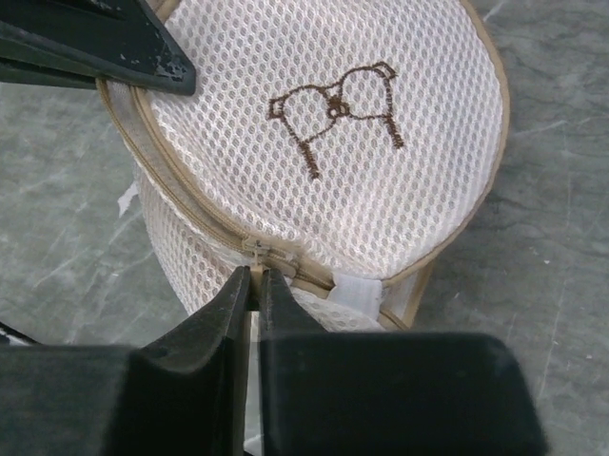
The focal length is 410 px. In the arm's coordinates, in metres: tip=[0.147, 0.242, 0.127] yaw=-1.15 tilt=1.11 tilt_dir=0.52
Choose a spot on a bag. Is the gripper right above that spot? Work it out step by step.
Bag: pixel (320, 163)
Going straight down, the gripper lands at: (305, 296)
Offset right in the picture ≈ 0.023 m
Offset up in the picture ≈ 0.048 m
Picture right, in the arm's axes = (cos(yaw), sin(yaw)) = (cos(-1.15), sin(-1.15)) = (0.408, -0.913)
Picture up, in the arm's axes = (-sin(yaw), cos(yaw)) = (0.913, 0.408)
Move = offset right × picture right + offset up × picture up = 0.023 × (0.408, -0.913) + 0.048 × (0.913, 0.408) = (0.053, -0.001) m
New position = tip + move = (0.147, 0.242) + (0.053, -0.001) = (0.200, 0.241) m
Length of the move = √(0.053² + (-0.001)²) = 0.053 m
Lined up (within 0.02 m)? 0.053 ≥ 0.02, so no
